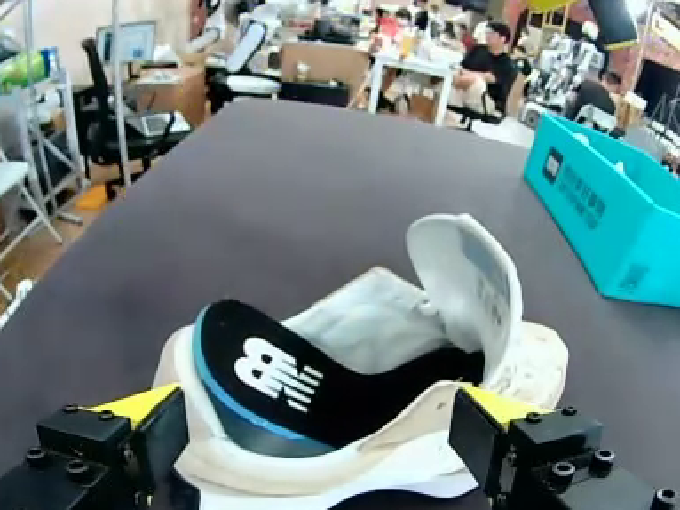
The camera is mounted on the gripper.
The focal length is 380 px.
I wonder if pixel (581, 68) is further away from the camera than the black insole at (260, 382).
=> yes
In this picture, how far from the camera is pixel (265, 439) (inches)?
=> Estimated at 5.4 inches.
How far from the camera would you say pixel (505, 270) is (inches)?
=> Its depth is about 5.1 inches.
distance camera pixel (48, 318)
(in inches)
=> About 10.2 inches.
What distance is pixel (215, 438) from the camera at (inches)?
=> Around 5.1 inches.
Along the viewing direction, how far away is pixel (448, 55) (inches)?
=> 97.4 inches, roughly.
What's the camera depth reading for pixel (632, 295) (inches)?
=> That's 15.6 inches.
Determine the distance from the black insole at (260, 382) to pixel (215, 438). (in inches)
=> I'd say 1.2 inches.
